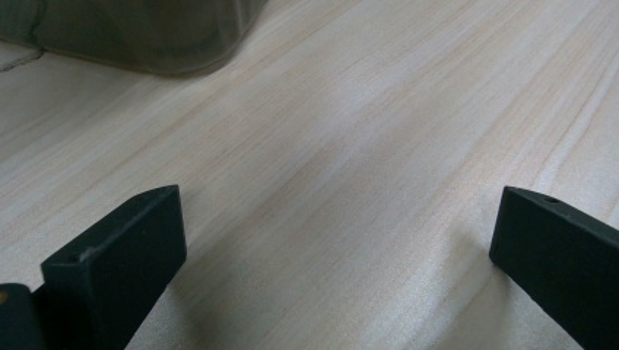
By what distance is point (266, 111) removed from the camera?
0.123 m

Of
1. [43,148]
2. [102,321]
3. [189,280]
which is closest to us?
[102,321]

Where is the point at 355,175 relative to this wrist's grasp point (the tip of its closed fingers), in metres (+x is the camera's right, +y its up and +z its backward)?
(0.006, 0.006, 0.003)

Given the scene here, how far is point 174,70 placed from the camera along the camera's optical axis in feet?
0.414

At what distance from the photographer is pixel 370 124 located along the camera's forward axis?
120 mm

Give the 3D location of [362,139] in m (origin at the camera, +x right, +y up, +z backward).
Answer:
(0.020, 0.013, -0.117)

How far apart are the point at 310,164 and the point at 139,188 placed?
0.059 meters

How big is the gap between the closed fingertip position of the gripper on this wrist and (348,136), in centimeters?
2.2

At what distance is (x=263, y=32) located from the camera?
0.469 feet

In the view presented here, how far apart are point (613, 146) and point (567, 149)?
17mm

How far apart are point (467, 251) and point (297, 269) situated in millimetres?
53

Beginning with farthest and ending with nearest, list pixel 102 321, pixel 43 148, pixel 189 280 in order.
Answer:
pixel 43 148 → pixel 189 280 → pixel 102 321

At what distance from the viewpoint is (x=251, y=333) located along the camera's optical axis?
0.287 ft

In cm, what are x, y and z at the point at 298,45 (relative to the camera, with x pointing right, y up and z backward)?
(-0.4, 5.7, -13.9)

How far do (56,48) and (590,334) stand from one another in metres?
0.198

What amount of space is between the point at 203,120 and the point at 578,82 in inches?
6.02

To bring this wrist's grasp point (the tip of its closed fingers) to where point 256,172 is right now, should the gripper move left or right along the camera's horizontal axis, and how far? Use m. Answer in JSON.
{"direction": "left", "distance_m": 0.029}

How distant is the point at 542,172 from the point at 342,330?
0.088 metres

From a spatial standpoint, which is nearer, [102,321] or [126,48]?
[102,321]

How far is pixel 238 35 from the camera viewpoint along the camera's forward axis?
0.132 meters

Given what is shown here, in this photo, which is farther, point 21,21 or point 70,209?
point 21,21

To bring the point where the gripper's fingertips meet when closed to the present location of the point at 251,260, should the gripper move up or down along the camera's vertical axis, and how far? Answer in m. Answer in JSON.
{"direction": "down", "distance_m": 0.020}

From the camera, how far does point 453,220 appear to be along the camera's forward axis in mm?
103

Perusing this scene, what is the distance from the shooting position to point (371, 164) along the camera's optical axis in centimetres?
11.2

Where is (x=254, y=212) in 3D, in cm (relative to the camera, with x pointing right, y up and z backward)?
(-1.7, -1.2, -10.4)

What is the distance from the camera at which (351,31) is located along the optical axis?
14.3 cm

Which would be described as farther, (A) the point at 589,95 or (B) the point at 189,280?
(A) the point at 589,95
